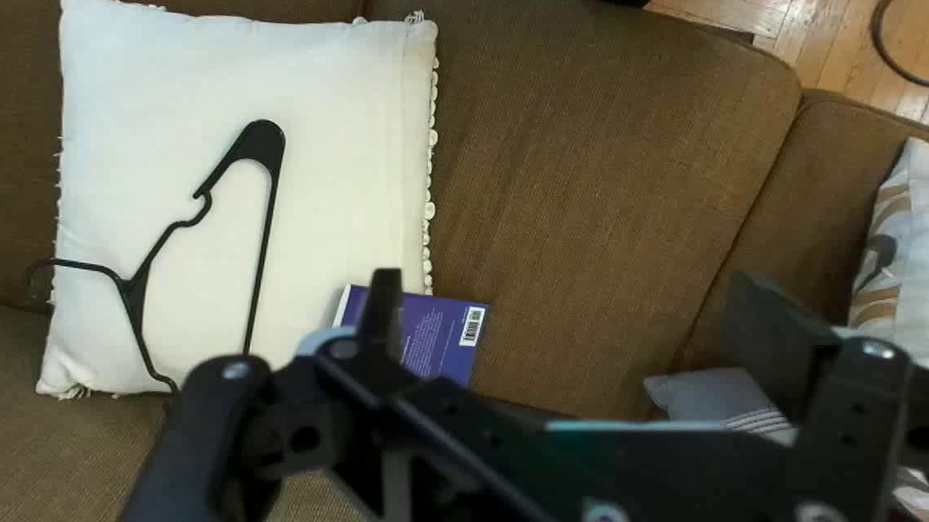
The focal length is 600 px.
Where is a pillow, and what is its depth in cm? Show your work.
Pixel: (345, 153)
Edges: (59, 195), (431, 218)
Size in pixels = √((431 − 59)² + (218 − 195)²) = 373 px
True size ≈ 40.5 cm
Distance = focal length × true size / size in pixels = 600 × 40.5 / 373 = 65.1 cm
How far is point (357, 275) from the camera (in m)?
0.65
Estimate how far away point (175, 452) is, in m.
0.09
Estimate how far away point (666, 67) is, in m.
0.72
